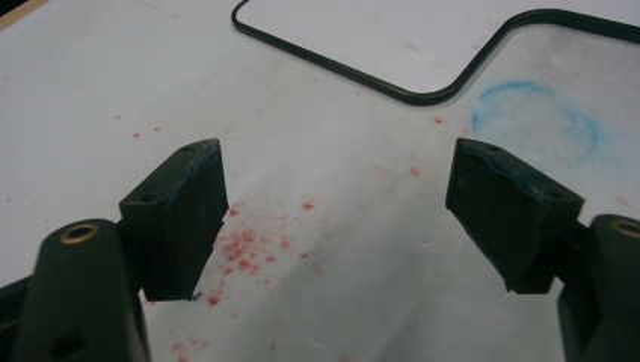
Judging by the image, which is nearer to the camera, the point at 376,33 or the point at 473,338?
the point at 473,338

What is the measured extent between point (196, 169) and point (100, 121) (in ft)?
0.463

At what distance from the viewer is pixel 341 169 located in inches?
5.56

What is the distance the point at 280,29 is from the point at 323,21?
27 mm

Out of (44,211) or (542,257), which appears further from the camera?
(44,211)

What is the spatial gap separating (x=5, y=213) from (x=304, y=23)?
190mm

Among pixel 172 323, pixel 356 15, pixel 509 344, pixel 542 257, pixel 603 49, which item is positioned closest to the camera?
pixel 542 257

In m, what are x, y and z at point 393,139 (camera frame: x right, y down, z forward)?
(0.032, -0.018, 0.144)

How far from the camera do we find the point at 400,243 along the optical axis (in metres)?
0.120

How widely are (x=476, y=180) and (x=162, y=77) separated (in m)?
0.190

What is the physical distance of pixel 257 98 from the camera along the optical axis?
0.174 meters

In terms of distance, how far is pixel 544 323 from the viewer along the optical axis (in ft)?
0.324

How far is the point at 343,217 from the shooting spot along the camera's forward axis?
129 mm

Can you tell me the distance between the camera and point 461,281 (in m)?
0.109

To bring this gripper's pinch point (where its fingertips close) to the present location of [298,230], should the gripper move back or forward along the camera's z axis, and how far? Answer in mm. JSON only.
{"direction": "forward", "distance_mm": 23}

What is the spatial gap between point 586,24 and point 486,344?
154mm

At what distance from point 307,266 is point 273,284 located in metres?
0.014

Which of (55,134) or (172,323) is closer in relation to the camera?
(172,323)

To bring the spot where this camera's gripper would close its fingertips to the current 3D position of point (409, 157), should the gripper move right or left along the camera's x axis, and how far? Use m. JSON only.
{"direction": "right", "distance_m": 0.033}

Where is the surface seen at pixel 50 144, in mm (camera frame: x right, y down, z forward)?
(-156, -22, 188)

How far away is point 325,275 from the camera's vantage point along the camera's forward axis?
11.9cm

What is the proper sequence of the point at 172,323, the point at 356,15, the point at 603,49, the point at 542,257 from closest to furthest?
the point at 542,257, the point at 172,323, the point at 603,49, the point at 356,15

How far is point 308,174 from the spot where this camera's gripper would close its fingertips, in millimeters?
37

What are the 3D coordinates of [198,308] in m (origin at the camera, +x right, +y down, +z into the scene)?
(-0.045, 0.047, 0.121)

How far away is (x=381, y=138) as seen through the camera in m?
0.146

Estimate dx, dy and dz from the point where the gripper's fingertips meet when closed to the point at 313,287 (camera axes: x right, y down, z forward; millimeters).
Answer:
(-7, 43, 10)

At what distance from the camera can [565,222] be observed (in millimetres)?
70
